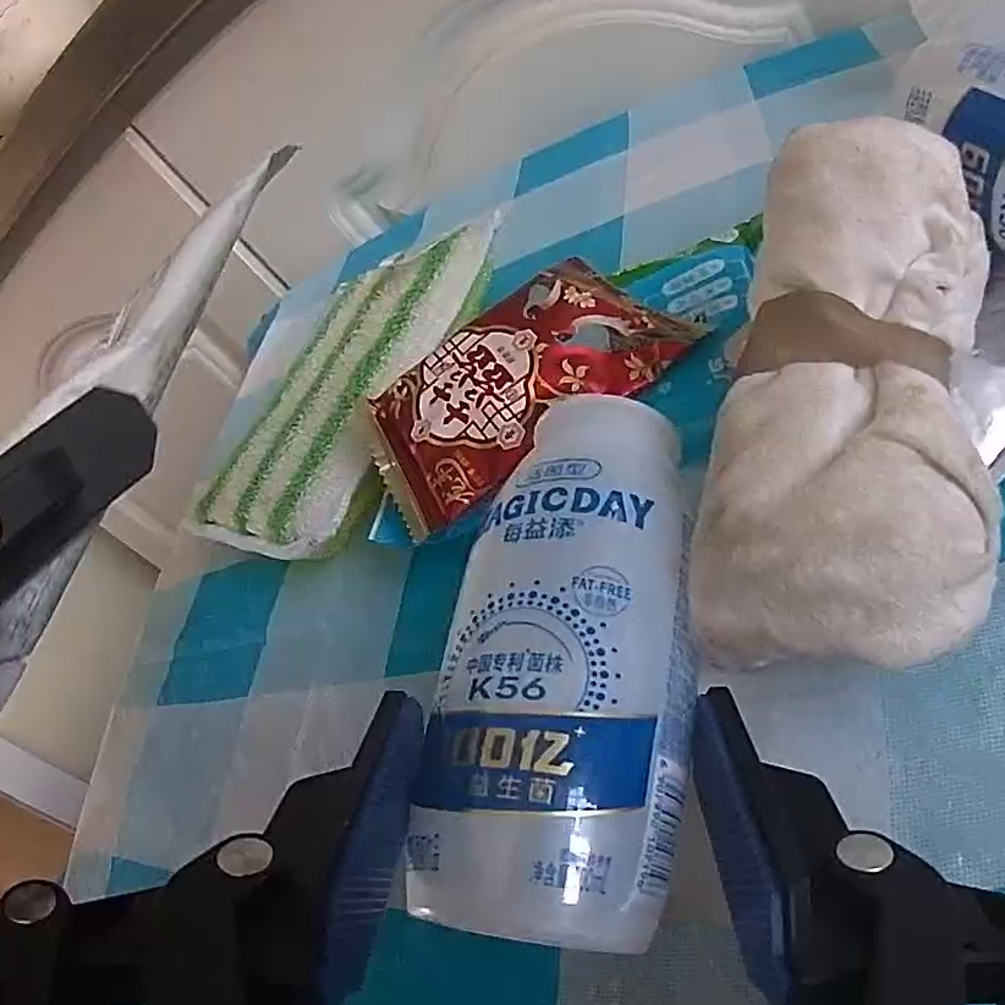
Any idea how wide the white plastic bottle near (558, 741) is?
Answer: around 3.8 cm
